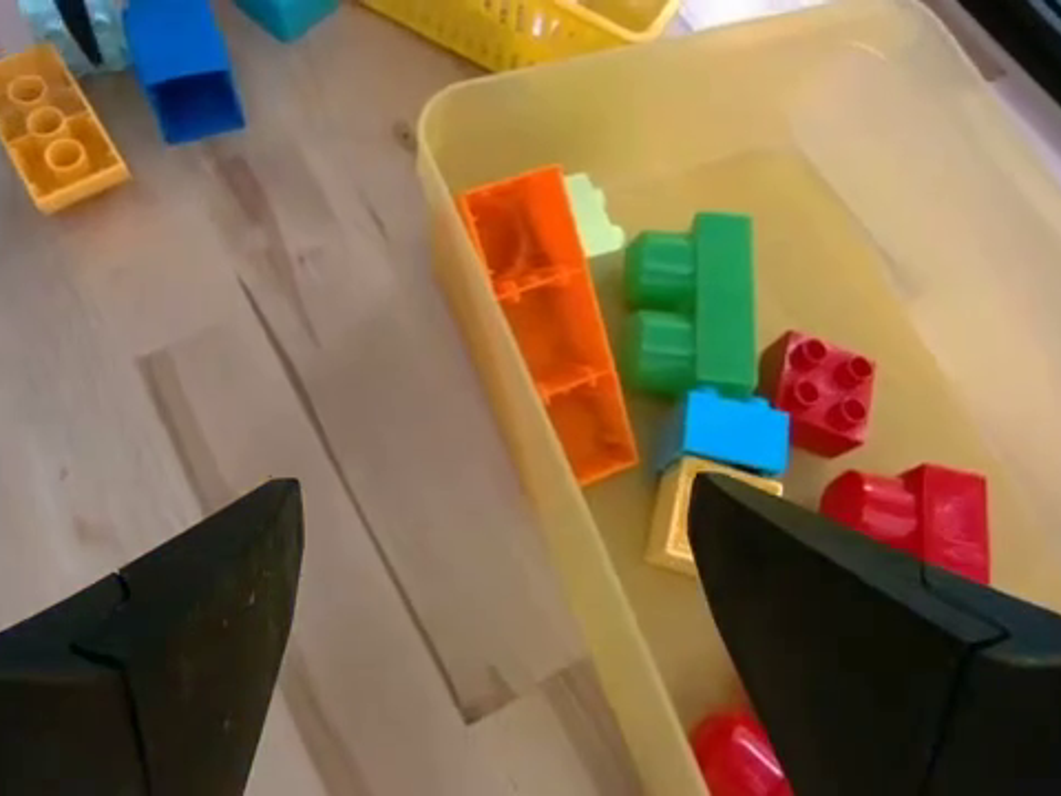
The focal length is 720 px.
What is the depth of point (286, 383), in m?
0.25
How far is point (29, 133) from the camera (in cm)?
25.0
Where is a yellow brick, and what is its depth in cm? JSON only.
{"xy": [54, 135], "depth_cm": 24.7}
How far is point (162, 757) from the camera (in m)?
0.07
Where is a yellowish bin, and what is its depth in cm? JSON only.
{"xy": [814, 120], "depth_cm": 28.7}
